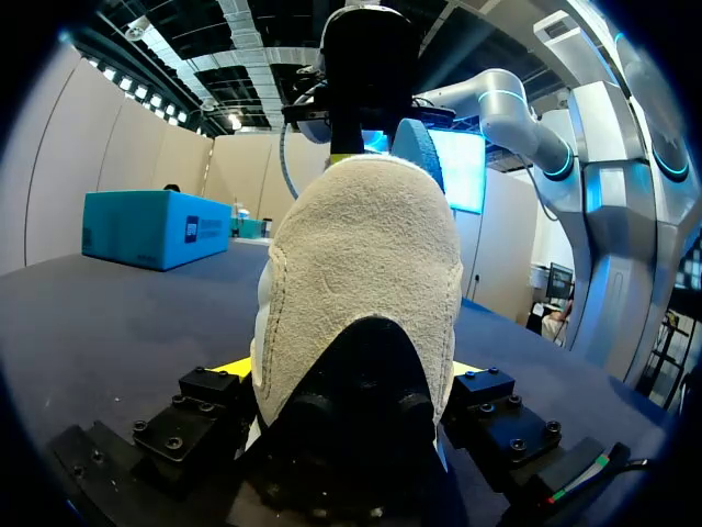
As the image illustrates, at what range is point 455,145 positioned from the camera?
4.798ft

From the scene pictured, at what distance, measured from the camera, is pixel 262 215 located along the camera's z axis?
2331 millimetres

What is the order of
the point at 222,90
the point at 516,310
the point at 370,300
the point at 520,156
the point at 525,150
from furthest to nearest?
the point at 222,90 → the point at 516,310 → the point at 520,156 → the point at 525,150 → the point at 370,300

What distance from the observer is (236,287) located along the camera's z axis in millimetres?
326

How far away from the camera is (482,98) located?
338 mm

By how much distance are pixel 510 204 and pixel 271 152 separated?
2735mm

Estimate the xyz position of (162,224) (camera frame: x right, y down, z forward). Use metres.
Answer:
(-0.314, -0.075, 0.293)

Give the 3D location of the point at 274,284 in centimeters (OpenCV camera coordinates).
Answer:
(-2.2, 0.5, 6.6)

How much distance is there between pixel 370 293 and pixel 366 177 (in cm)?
3.4

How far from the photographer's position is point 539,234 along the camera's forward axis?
2.096 meters

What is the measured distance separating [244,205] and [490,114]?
2.499m

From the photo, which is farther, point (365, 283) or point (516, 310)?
point (516, 310)

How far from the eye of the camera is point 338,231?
0.215 ft

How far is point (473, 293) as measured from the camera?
2.261 m

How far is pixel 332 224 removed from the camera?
66mm

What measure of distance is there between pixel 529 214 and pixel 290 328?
2.998 m

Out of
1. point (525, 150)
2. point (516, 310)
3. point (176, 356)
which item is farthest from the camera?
point (516, 310)

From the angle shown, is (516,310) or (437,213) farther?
(516,310)

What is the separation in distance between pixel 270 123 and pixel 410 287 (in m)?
5.482

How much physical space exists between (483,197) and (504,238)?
3.390ft

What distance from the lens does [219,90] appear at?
9.968ft

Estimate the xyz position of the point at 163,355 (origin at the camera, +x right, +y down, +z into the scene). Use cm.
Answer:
(-13.8, 6.4, 12.3)

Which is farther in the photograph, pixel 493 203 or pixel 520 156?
pixel 493 203
